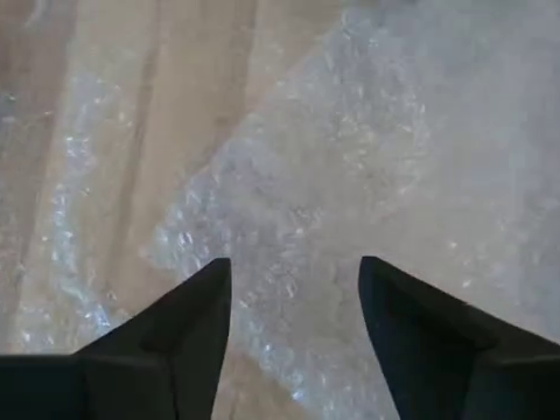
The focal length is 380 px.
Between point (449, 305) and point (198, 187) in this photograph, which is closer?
point (449, 305)

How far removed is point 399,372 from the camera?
8.3 cm

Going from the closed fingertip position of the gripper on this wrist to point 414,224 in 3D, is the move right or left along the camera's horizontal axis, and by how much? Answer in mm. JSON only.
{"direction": "right", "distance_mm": 50}

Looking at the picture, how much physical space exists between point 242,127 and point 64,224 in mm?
86

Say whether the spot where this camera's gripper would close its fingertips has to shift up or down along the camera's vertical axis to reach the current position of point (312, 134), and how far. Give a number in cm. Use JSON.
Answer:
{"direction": "up", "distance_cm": 5.2}

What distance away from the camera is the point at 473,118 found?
0.568ft

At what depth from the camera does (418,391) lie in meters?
0.07

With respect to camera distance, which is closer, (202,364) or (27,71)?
(202,364)

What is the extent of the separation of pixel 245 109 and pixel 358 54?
0.06m

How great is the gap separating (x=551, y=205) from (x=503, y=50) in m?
0.08

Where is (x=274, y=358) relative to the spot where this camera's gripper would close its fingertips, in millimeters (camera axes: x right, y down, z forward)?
(-9, 40, 41)

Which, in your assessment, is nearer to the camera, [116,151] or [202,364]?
[202,364]

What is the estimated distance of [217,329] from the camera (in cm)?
8.3

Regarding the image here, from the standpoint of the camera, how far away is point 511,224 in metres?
0.17

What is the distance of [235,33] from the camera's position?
0.18m

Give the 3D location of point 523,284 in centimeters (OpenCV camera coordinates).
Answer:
(10.2, 3.1, 16.1)

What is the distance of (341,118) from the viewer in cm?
17.0

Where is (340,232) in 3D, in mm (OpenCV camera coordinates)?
(25, 10, 161)

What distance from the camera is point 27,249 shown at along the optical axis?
0.15 metres

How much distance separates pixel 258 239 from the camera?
15.9 centimetres

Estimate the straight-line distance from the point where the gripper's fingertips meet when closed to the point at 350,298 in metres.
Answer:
0.05

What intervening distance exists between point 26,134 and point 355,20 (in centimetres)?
16.0

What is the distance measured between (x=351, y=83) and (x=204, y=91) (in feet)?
0.22

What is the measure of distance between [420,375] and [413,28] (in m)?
0.16

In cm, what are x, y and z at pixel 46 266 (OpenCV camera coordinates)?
(-9.7, 2.3, 15.2)
